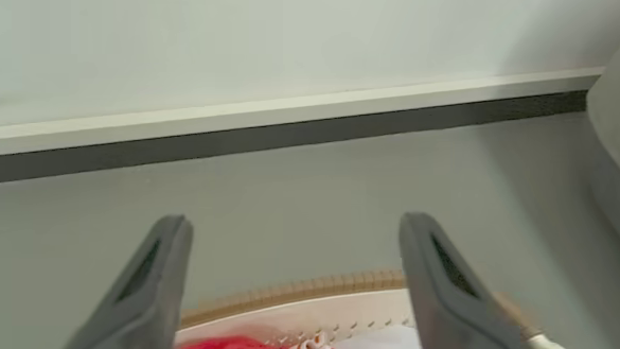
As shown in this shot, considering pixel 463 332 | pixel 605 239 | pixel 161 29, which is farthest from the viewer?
pixel 605 239

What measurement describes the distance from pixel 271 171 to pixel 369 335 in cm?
25.0

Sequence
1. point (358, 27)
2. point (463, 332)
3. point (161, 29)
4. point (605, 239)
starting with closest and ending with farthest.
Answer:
point (463, 332)
point (161, 29)
point (358, 27)
point (605, 239)

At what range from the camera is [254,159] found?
0.581 meters

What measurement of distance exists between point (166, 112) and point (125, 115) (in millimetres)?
40

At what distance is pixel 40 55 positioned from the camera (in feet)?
1.400

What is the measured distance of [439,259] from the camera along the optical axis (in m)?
0.092

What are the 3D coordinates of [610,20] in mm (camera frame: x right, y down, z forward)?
(340, -174, 599)

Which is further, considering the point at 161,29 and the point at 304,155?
the point at 304,155

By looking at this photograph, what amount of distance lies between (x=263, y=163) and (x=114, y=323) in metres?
0.506

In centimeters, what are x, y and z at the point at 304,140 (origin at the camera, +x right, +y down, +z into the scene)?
(-0.6, -3.9, 59.5)

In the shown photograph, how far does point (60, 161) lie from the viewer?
0.516 meters

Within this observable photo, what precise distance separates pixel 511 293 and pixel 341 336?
0.235 m

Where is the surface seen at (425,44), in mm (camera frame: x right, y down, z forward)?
(119, -136, 547)

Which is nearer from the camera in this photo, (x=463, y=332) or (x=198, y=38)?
(x=463, y=332)

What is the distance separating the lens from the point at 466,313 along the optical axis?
0.080m

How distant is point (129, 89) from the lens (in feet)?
1.576

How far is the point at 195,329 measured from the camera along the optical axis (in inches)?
11.97

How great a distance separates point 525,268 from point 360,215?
0.178m

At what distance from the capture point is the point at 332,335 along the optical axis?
1.202 feet

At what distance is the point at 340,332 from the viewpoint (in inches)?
14.41

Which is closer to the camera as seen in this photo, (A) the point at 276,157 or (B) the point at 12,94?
(B) the point at 12,94

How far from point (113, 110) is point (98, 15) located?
0.107m
